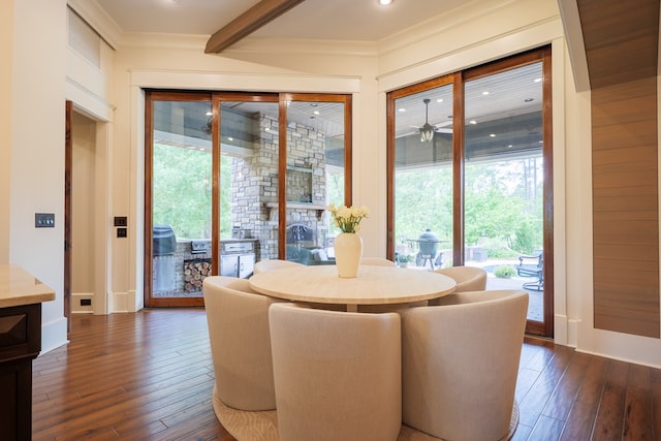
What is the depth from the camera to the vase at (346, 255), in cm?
221.1
